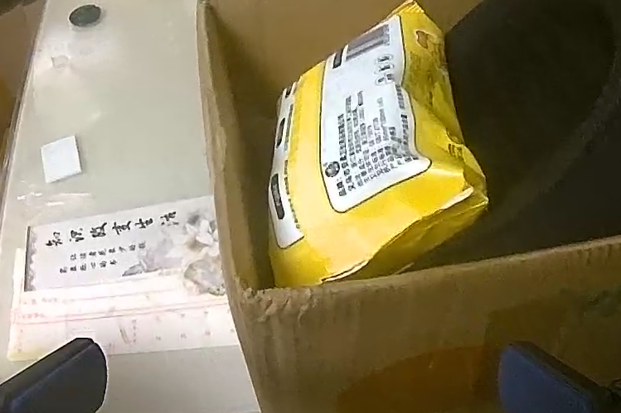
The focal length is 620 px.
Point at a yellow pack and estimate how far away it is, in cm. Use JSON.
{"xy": [375, 173], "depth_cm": 20.0}
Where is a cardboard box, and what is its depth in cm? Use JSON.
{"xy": [351, 363], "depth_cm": 20.3}
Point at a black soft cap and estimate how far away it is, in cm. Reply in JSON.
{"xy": [559, 69], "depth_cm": 22.0}
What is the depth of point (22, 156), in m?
0.44
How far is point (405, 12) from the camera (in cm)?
27.6
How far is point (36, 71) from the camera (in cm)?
49.6
